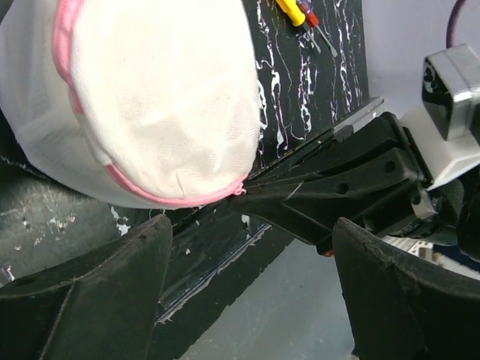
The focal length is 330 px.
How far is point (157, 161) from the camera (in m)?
0.154
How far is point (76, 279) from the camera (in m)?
0.076
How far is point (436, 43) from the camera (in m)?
0.625
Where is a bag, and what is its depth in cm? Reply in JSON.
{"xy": [127, 74], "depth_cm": 12.9}
